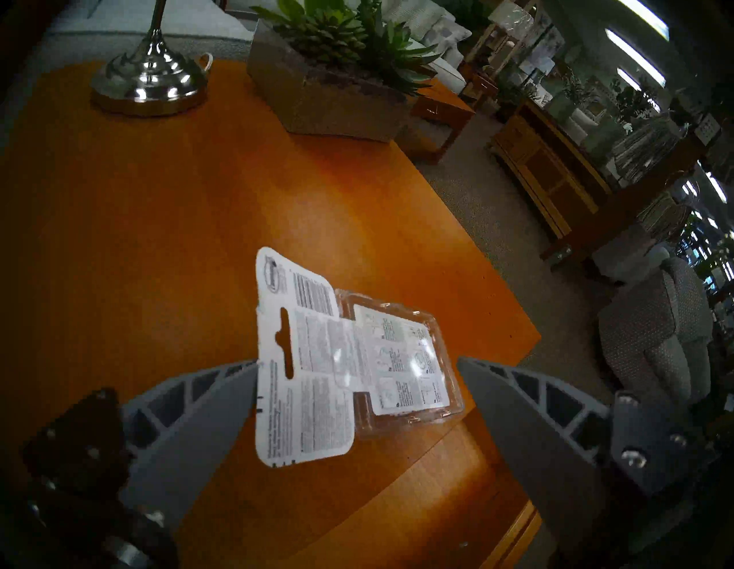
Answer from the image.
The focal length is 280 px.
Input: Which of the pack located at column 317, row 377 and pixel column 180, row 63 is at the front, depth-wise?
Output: The pack located at column 317, row 377.
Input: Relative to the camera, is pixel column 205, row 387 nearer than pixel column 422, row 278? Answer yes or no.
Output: Yes.
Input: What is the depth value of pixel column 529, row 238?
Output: 2.124 m.
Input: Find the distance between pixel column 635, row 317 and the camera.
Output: 1.505 m.
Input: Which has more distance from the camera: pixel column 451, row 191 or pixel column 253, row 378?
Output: Pixel column 451, row 191.
